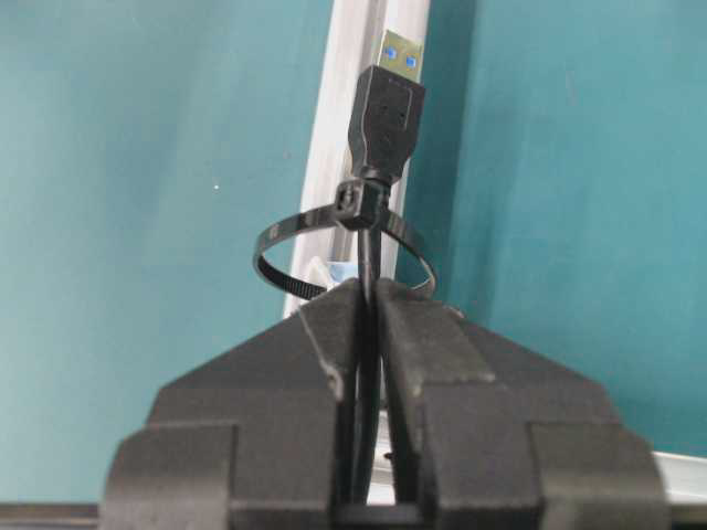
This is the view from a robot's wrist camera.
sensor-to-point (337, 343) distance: 11.1 centimeters
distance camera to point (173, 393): 9.3 centimeters
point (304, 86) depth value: 24.6 centimeters
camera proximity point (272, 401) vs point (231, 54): Point (272, 401)
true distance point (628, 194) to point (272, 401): 19.3 centimeters
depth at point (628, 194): 24.7 centimeters
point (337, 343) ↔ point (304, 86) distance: 15.5 centimeters
